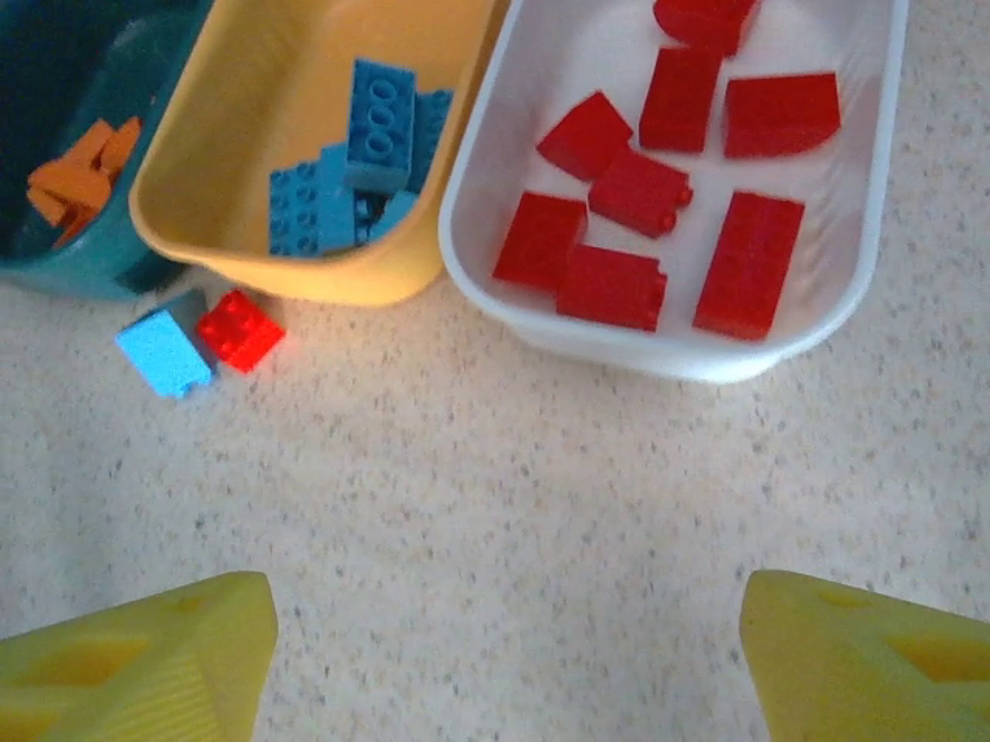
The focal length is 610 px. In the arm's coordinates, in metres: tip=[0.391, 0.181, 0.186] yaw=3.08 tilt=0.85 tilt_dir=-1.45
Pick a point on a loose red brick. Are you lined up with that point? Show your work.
Loose red brick: pixel (240, 330)
Going straight down, the gripper lands at: (589, 606)
Offset right in the image ≈ -0.169 m
Offset up in the image ≈ 0.135 m
Image right, in the arm's axes = (cos(yaw), sin(yaw)) = (cos(3.08), sin(3.08)) = (-0.998, 0.062)
Image up, in the arm's axes = (-sin(yaw), cos(yaw)) = (-0.062, -0.998)
Move = offset right × image right + offset up × image up = -0.169 × (-0.998, 0.062) + 0.135 × (-0.062, -0.998) = (0.160, -0.145) m
Goal = tip + move = (0.391, 0.181) + (0.160, -0.145) = (0.551, 0.036) m
Length of the move = √(0.160² + (-0.145)²) = 0.216 m
Lined up (within 0.02 m)? 0.216 ≥ 0.02, so no
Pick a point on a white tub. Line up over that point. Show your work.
White tub: pixel (681, 348)
Going straight down, the gripper lands at: (589, 606)
Offset right in the image ≈ 0.042 m
Offset up in the image ≈ 0.085 m
Image right, in the arm's axes = (cos(yaw), sin(yaw)) = (cos(3.08), sin(3.08)) = (-0.998, 0.062)
Image up, in the arm's axes = (-sin(yaw), cos(yaw)) = (-0.062, -0.998)
Move = offset right × image right + offset up × image up = 0.042 × (-0.998, 0.062) + 0.085 × (-0.062, -0.998) = (-0.047, -0.082) m
Goal = tip + move = (0.391, 0.181) + (-0.047, -0.082) = (0.344, 0.099) m
Length of the move = √((-0.047)² + (-0.082)²) = 0.095 m
Already lined up (within 0.02 m)? 0.095 ≥ 0.02, so no
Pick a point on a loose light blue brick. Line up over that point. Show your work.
Loose light blue brick: pixel (163, 351)
Going straight down, the gripper lands at: (589, 606)
Offset right in the image ≈ -0.206 m
Offset up in the image ≈ 0.124 m
Image right, in the arm's axes = (cos(yaw), sin(yaw)) = (cos(3.08), sin(3.08)) = (-0.998, 0.062)
Image up, in the arm's axes = (-sin(yaw), cos(yaw)) = (-0.062, -0.998)
Move = offset right × image right + offset up × image up = -0.206 × (-0.998, 0.062) + 0.124 × (-0.062, -0.998) = (0.198, -0.137) m
Goal = tip + move = (0.391, 0.181) + (0.198, -0.137) = (0.589, 0.044) m
Length of the move = √(0.198² + (-0.137)²) = 0.241 m
Already lined up (within 0.02 m)? 0.241 ≥ 0.02, so no
